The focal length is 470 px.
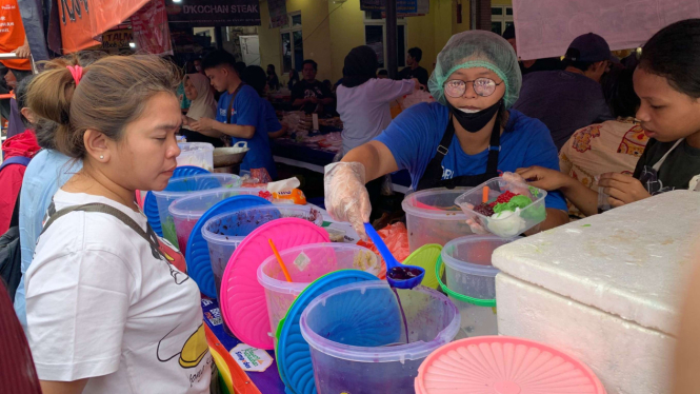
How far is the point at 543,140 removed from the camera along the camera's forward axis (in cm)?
222

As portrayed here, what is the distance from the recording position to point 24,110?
3025 millimetres

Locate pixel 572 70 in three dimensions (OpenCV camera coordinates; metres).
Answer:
(1.86, -1.06, 3.96)

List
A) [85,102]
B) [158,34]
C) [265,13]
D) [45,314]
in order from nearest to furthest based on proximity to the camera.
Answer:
[45,314] → [85,102] → [158,34] → [265,13]

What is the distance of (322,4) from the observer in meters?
14.2

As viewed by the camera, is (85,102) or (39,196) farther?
(39,196)

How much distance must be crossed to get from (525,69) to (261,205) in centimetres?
408

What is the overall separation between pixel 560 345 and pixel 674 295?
0.66 ft

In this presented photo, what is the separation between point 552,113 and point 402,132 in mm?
2148

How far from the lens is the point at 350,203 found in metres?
1.76

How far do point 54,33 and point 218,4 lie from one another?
17.5 feet

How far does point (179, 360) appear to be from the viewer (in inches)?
55.0

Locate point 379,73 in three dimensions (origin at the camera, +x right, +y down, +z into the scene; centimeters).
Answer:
(66, -278, 1068)

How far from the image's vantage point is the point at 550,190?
2045 mm

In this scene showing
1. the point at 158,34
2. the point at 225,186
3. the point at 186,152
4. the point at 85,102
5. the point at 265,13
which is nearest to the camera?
the point at 85,102

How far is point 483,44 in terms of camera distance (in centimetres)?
213

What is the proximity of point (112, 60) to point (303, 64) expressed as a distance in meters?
9.01

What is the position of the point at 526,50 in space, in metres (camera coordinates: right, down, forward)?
(1.25, -1.04, 3.35)

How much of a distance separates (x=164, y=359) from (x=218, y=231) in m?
0.72

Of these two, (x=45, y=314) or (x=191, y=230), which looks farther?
(x=191, y=230)

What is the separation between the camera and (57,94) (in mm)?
1414

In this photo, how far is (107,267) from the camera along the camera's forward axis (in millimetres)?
1166

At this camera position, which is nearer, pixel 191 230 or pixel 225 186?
pixel 191 230
